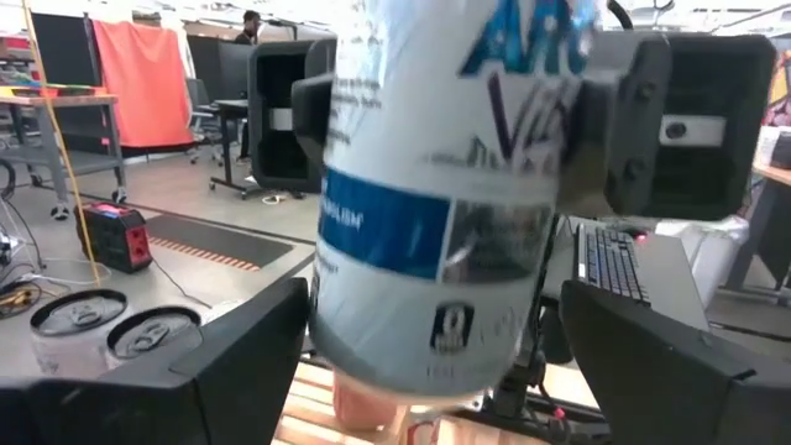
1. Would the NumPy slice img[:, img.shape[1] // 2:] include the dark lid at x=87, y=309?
no
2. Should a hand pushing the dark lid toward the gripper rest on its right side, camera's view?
no
